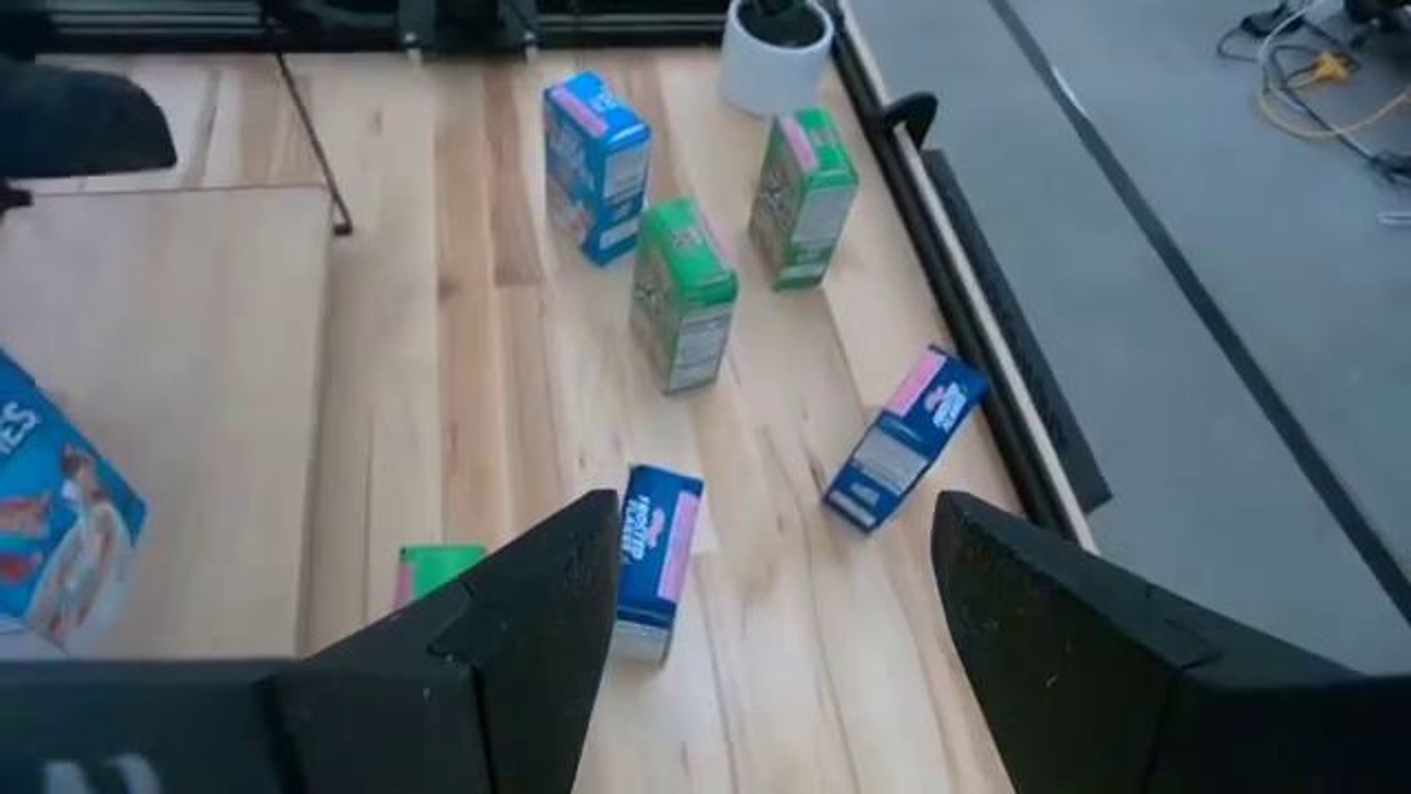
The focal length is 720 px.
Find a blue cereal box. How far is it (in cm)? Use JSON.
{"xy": [596, 131], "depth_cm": 48.5}
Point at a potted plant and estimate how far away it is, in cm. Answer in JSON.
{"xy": [777, 45], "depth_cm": 66.4}
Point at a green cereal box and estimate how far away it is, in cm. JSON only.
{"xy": [805, 190], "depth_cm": 50.1}
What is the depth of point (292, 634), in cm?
37.8
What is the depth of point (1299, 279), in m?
2.080
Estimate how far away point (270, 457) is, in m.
0.425
